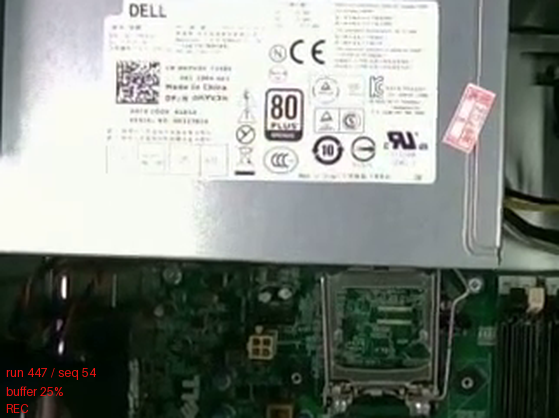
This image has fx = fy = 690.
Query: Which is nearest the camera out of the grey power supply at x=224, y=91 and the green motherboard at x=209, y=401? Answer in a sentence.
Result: Between the green motherboard at x=209, y=401 and the grey power supply at x=224, y=91, the nearer to the camera turns out to be the grey power supply.
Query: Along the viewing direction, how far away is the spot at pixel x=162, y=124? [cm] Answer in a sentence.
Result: Along the camera's viewing axis, the spot at pixel x=162, y=124 is 16.5 cm out.
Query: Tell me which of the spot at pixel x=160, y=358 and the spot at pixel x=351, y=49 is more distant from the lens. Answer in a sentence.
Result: Of the spot at pixel x=160, y=358 and the spot at pixel x=351, y=49, the one farther from the camera is the spot at pixel x=160, y=358.
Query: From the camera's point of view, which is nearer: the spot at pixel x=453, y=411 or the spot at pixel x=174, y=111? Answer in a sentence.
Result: In the comparison between the spot at pixel x=453, y=411 and the spot at pixel x=174, y=111, the closer to the camera is the spot at pixel x=174, y=111.
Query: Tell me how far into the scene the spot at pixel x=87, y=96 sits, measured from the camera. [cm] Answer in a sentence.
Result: Relative to the camera, the spot at pixel x=87, y=96 sits at a depth of 16.8 cm.
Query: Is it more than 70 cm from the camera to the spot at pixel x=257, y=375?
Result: Nope
